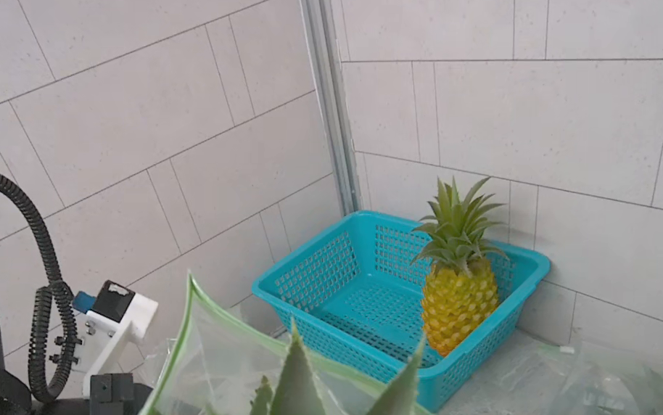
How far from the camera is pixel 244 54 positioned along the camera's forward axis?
75.5 cm

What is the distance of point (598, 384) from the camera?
0.479m

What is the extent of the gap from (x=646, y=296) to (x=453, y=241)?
8.23 inches

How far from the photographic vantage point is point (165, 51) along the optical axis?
2.253ft

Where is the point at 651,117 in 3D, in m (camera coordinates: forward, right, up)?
(0.502, 0.289, 0.068)

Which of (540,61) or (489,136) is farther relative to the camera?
(489,136)

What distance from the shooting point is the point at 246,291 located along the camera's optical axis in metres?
0.826

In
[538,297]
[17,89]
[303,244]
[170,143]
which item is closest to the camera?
[17,89]

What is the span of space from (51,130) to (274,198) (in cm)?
34.0

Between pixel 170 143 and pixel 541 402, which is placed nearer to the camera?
pixel 541 402

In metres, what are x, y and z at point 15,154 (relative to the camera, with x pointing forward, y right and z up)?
(0.594, -0.389, 0.058)

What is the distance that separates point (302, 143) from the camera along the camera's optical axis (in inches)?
33.09

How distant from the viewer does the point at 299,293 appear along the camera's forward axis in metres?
0.792

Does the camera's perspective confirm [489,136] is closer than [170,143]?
Yes

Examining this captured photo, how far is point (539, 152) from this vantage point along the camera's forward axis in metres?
0.596

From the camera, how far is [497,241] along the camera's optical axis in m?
0.675

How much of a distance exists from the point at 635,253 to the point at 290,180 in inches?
19.49

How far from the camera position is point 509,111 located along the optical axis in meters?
0.607

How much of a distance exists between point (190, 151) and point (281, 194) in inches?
6.69

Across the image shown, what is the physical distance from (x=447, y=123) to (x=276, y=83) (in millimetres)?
270

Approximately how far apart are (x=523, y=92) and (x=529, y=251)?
0.179 meters

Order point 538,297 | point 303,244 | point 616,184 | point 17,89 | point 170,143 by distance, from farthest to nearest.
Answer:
point 303,244
point 170,143
point 538,297
point 17,89
point 616,184

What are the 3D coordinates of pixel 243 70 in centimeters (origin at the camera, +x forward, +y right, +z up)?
(75.8, -13.3, 17.5)
